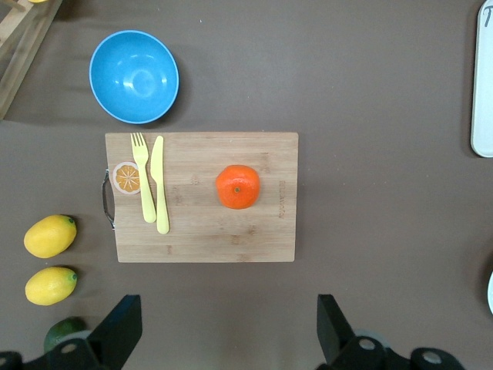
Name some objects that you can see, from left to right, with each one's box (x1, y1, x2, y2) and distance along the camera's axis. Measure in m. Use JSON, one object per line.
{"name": "wooden crate", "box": [0, 0, 62, 119], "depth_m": 0.436}
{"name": "yellow lemon", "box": [24, 215, 77, 258], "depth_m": 0.496}
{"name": "yellow lemon", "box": [25, 267, 77, 306], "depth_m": 0.514}
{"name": "green avocado", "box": [44, 317, 87, 353], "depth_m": 0.540}
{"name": "blue bowl", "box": [89, 30, 179, 124], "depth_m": 0.483}
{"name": "wooden cutting board", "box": [106, 133, 298, 262], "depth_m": 0.540}
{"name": "orange slice", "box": [112, 162, 140, 195], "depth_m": 0.514}
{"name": "yellow fork", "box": [131, 133, 156, 223], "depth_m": 0.504}
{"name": "yellow knife", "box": [150, 136, 169, 234], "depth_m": 0.511}
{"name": "orange tangerine", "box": [216, 165, 260, 210], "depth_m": 0.467}

